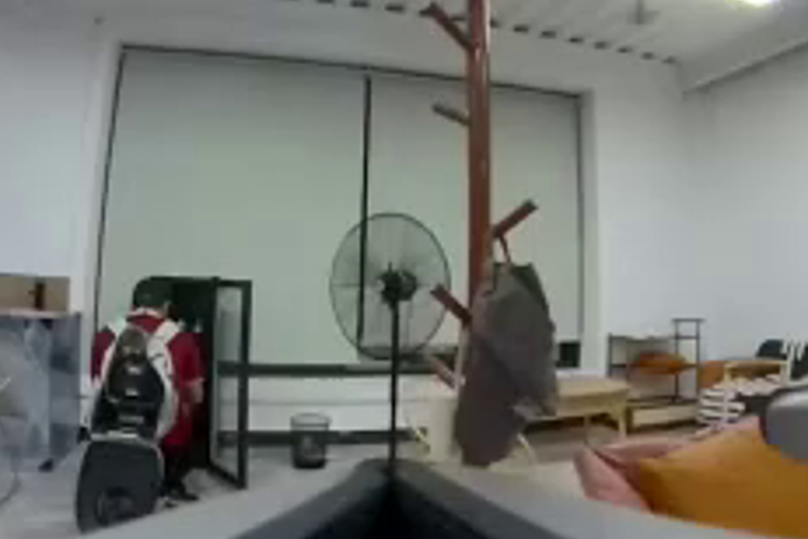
> Determine whether the grey garment at <512, 386> is narrower than 0.2 ft.
nope
> Which is the more faraway one, the grey garment at <512, 386> or the fan at <386, 267>?
fan
> What is the true 3D distance from the grey garment at <512, 386> to the fan at <386, 267>? Answer in feet.
7.1
